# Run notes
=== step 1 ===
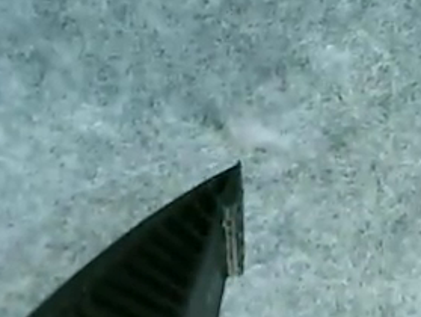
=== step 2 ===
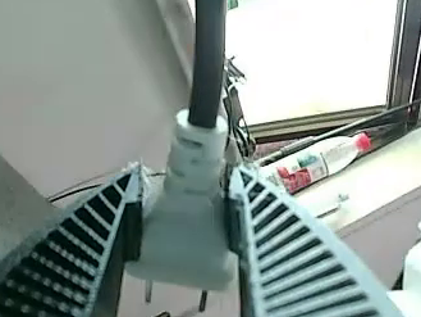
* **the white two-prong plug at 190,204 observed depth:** 5.2 in.
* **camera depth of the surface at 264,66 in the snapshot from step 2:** 50.2 in.
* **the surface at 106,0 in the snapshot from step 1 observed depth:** 5.1 in.
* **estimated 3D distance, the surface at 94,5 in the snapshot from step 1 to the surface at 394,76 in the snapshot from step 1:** 2.4 in.
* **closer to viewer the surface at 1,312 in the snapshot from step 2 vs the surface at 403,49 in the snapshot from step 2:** The surface at 1,312 in the snapshot from step 2.
